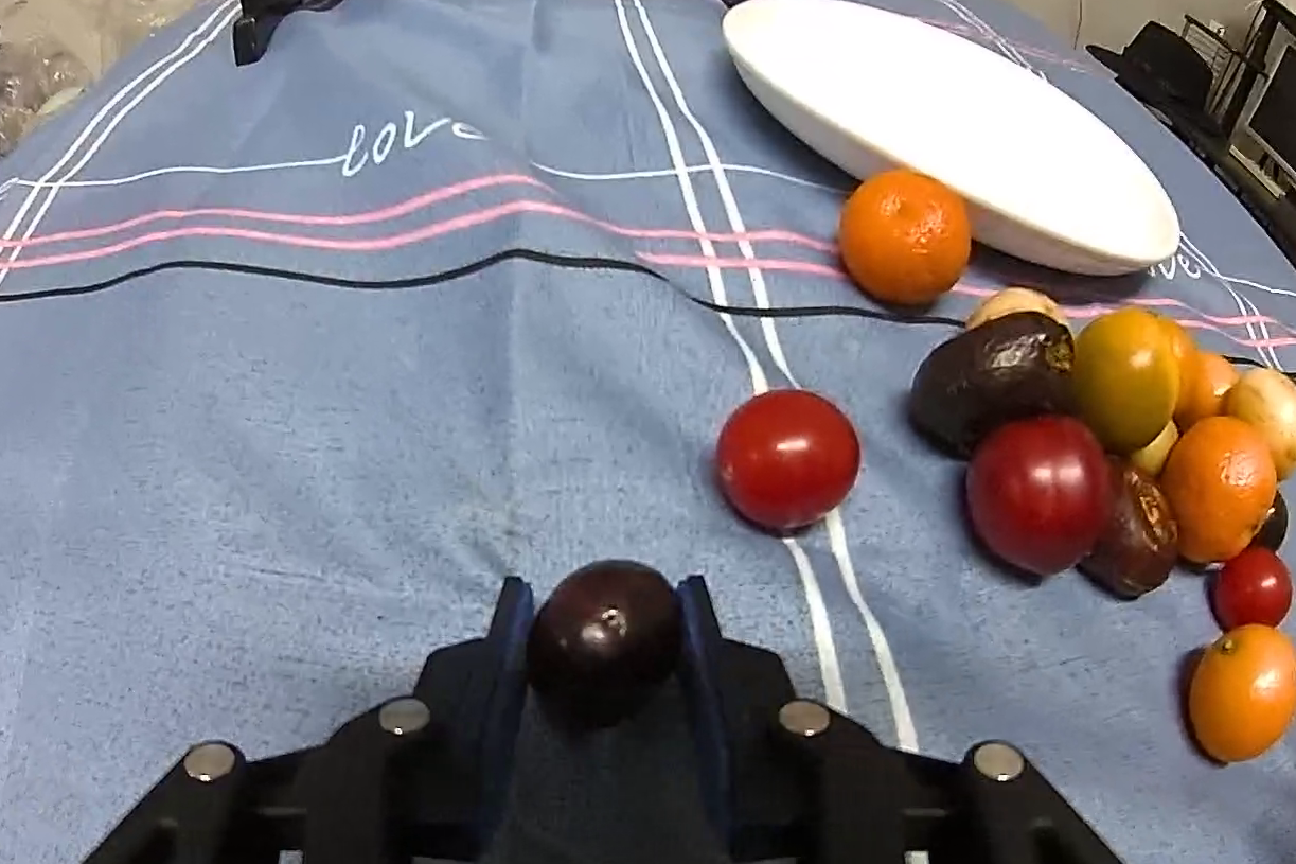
### On screen, must the red tomato located at (786, 457) move down or up to reach the dark purple plum located at (603, 652)?
Down.

### Is the red tomato located at (786, 457) more than 2 centimetres in width? (yes/no)
Yes.

